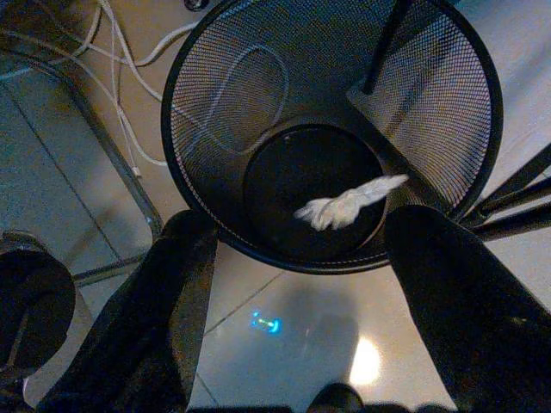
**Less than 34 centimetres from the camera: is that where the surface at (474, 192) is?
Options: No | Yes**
Yes

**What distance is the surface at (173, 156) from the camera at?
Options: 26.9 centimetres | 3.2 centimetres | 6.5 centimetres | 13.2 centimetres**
26.9 centimetres

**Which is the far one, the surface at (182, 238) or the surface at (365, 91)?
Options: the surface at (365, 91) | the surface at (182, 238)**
the surface at (365, 91)

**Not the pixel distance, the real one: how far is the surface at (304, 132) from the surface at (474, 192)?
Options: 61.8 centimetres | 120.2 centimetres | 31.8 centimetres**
31.8 centimetres

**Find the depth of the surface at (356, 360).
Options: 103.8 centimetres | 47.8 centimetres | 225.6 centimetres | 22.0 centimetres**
47.8 centimetres

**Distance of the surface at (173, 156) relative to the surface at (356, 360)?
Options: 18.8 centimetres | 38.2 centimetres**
38.2 centimetres

